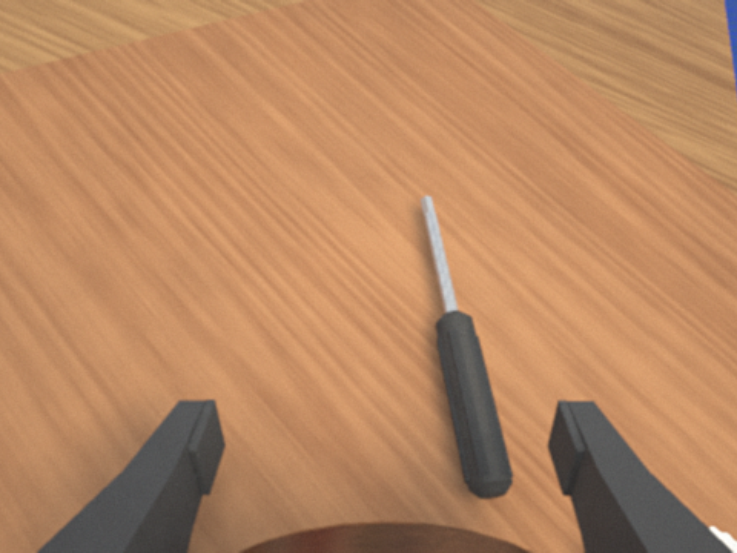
1. What's nearer the camera in this picture, the point at (358, 264) or the screwdriver at (467, 384)?
The screwdriver at (467, 384).
2. Could you check if the point at (499, 200) is closer to the camera than 50 centimetres? Answer yes or no.
Yes.
3. Compute the norm of the vector from the point at (358, 264) to the screwdriver at (467, 384). Round it.
7 centimetres.
